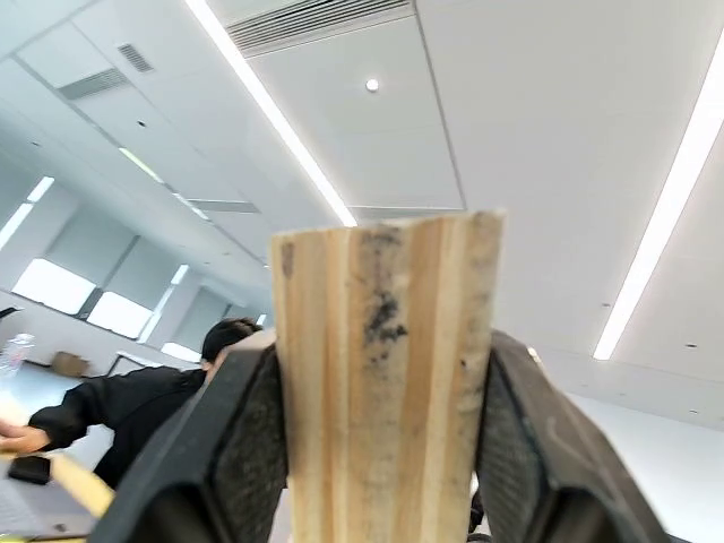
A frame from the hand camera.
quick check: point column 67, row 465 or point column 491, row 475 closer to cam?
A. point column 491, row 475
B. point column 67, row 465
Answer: A
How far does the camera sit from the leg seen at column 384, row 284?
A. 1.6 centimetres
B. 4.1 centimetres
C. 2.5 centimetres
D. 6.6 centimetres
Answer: D
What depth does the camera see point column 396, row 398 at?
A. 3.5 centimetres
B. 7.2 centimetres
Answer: B
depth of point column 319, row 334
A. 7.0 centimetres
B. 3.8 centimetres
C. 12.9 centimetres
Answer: A
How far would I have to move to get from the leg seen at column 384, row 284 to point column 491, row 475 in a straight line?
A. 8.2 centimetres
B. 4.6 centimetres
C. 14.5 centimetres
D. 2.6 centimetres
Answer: B
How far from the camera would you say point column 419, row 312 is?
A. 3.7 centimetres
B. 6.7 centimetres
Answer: B
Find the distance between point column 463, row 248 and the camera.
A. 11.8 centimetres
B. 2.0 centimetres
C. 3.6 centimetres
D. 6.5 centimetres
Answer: D
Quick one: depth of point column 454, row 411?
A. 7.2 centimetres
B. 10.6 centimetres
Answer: A
